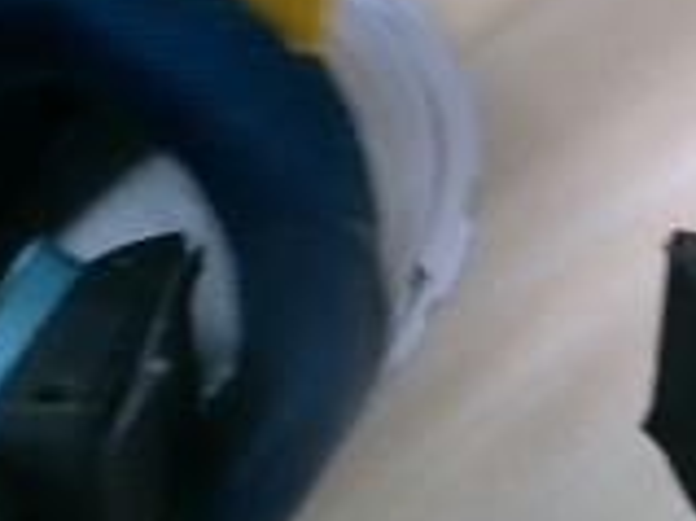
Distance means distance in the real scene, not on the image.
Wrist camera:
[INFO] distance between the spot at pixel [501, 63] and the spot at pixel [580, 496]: 8.0 centimeters
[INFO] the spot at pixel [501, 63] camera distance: 17.5 centimeters
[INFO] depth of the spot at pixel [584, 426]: 17.3 centimeters
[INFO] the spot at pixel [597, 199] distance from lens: 17.5 centimeters
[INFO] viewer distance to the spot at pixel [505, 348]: 17.3 centimeters
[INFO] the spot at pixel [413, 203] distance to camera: 17.0 centimeters
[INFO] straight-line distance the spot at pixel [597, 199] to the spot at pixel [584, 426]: 4.1 centimeters
